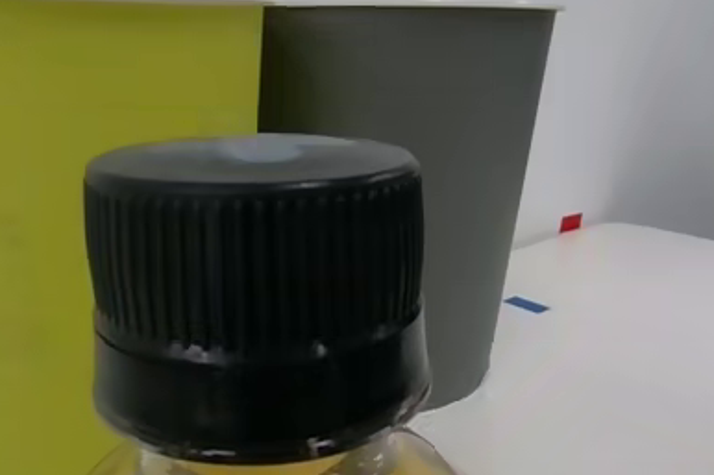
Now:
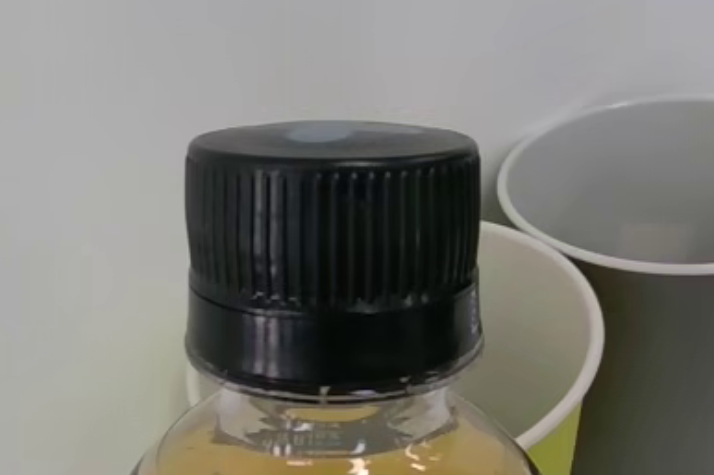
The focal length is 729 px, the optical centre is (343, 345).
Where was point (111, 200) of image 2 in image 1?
out of view
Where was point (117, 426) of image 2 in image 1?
out of view
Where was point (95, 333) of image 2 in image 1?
out of view
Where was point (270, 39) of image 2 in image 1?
out of view
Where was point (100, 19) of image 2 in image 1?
out of view
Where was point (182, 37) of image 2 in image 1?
out of view
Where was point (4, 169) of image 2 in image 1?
out of view
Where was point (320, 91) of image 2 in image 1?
out of view
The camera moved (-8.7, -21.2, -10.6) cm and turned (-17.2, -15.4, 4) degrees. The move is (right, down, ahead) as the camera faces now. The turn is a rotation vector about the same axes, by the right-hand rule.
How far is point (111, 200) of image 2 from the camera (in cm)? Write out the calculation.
Match in image 1: out of view, so can't triangulate
Depth ~ 37.0 cm
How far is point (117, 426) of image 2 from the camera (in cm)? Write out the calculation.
Match in image 1: out of view, so can't triangulate
Depth ~ 43.3 cm
